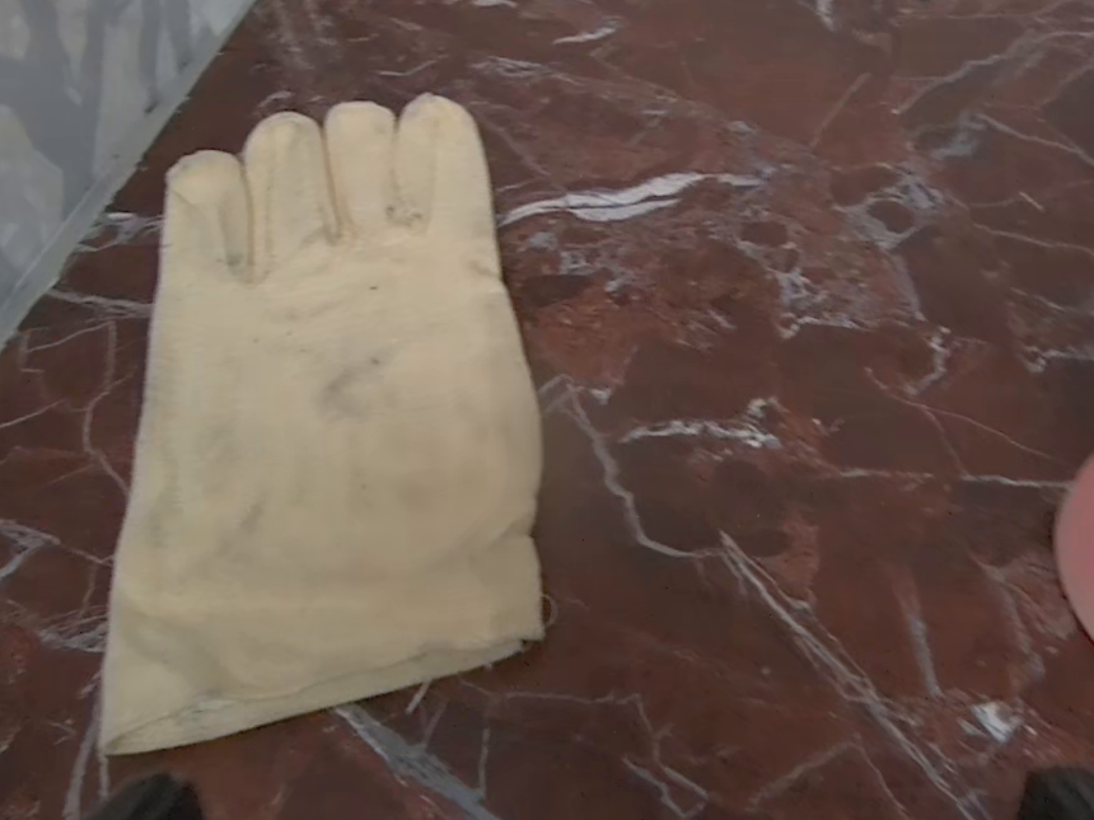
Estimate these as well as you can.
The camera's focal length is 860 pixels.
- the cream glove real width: 14cm
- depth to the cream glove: 28cm
